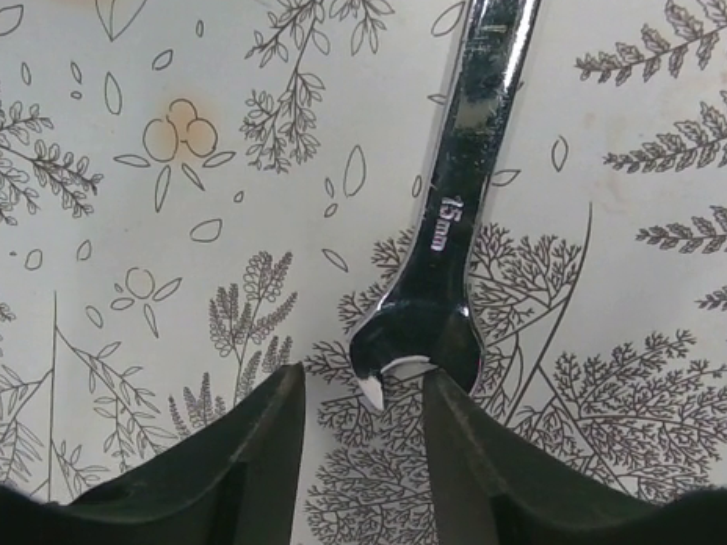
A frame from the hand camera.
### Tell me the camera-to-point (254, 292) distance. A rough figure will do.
15 cm

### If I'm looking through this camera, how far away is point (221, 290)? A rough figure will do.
15 cm

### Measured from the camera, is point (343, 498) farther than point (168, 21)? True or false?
true

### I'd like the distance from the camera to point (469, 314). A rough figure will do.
14 cm

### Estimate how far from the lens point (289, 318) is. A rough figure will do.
15 cm

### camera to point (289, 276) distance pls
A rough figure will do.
15 cm

